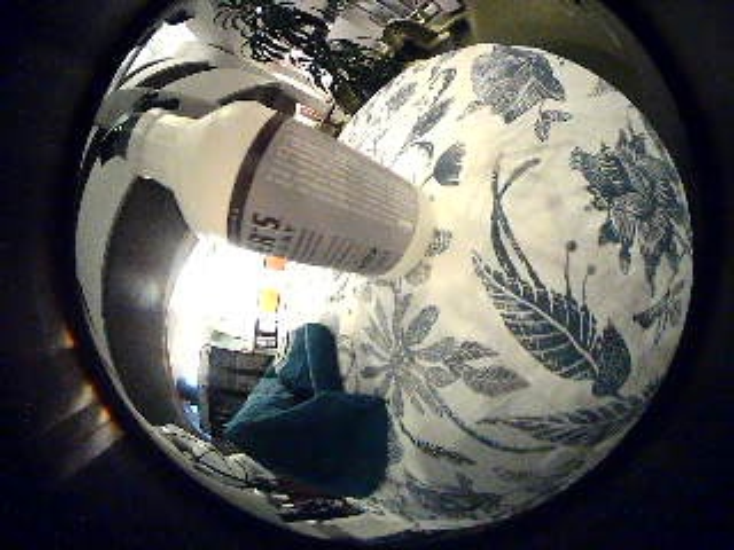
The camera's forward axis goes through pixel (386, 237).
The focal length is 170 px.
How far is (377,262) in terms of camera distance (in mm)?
101

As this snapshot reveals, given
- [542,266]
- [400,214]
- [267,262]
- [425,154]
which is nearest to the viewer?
[542,266]

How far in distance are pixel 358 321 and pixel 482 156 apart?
0.573 feet

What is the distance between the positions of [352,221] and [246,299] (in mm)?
5582

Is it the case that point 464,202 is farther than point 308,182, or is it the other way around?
point 464,202

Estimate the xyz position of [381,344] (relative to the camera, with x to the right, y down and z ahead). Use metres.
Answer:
(-0.006, 0.092, 0.124)

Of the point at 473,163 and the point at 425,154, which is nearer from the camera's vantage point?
the point at 473,163

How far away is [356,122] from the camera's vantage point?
0.387 m

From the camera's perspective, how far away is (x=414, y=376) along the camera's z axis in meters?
0.092

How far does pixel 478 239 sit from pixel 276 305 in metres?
5.873

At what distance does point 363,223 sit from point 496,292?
0.075m

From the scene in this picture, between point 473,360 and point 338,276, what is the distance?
0.606 feet

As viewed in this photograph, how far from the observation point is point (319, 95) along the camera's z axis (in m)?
3.457

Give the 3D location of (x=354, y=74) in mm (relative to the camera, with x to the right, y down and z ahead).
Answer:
(-288, -1301, 1097)

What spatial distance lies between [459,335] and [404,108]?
25.8 centimetres

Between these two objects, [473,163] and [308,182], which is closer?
[308,182]

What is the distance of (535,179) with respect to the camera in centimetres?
7.1

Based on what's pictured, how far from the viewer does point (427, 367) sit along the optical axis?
0.088 m

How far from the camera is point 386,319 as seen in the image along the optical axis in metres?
0.128

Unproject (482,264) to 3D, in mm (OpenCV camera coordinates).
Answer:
(50, 18, 85)

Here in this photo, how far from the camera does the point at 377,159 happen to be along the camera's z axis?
22.3 cm

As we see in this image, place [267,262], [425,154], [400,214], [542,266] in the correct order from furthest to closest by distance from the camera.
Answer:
[267,262]
[425,154]
[400,214]
[542,266]

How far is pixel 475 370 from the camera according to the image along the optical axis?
0.221 feet
